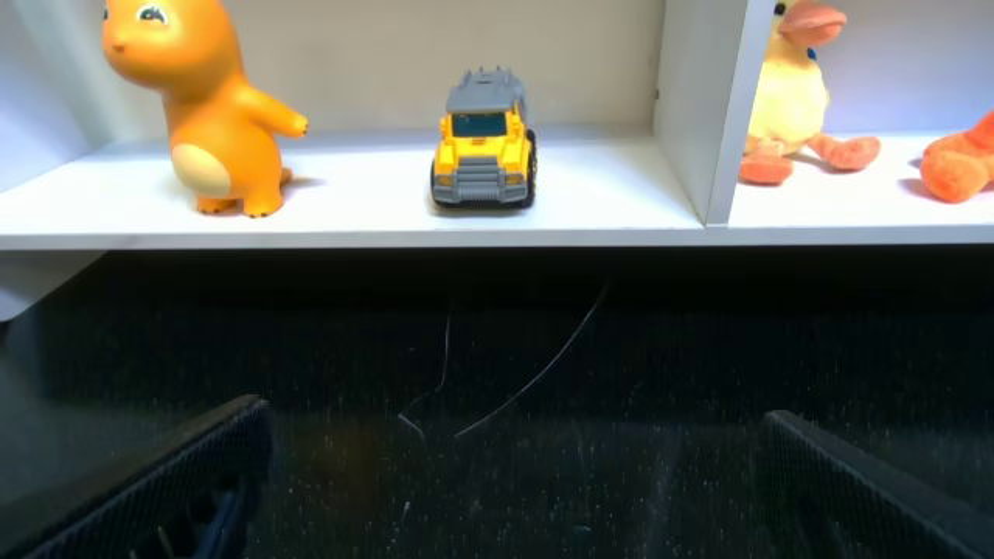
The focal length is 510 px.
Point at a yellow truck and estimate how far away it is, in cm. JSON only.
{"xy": [485, 165], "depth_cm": 28.9}
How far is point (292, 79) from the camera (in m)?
0.46
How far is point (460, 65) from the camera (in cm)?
43.8
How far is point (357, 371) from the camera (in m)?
0.34
